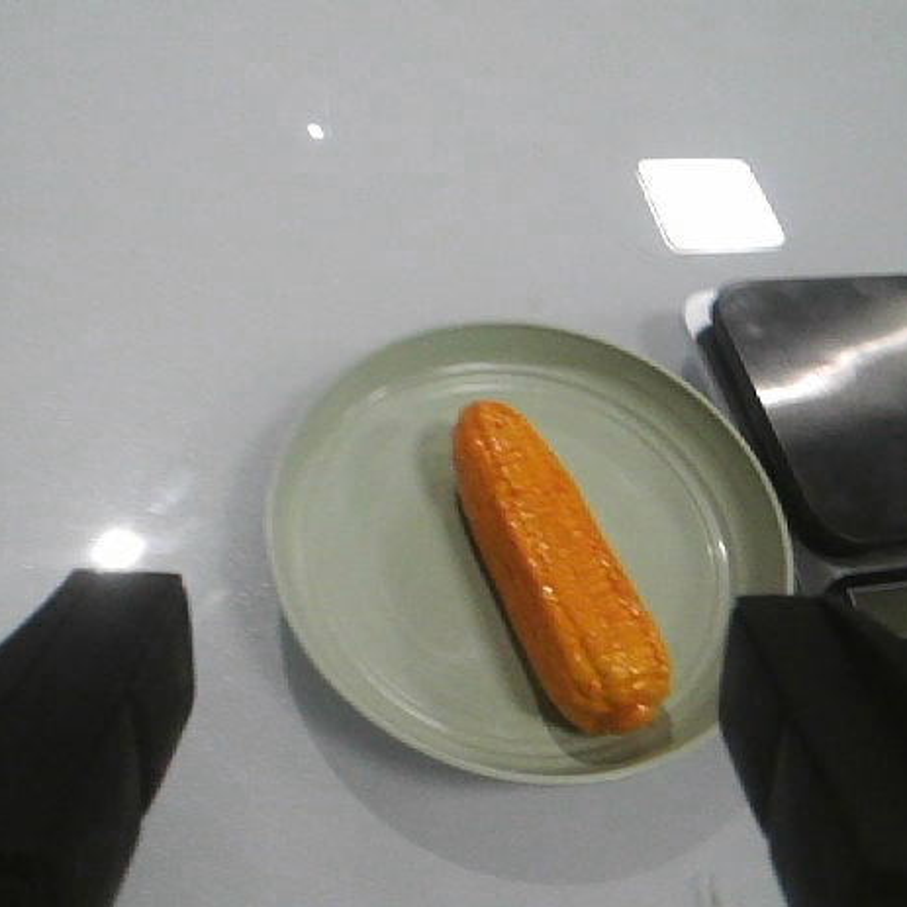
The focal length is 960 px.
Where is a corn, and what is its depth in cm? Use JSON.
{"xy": [588, 635], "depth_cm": 31.0}
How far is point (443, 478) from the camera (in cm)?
38.3
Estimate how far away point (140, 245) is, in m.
0.445
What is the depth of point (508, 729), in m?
0.326
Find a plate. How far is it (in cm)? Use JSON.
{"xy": [388, 602], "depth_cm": 34.7}
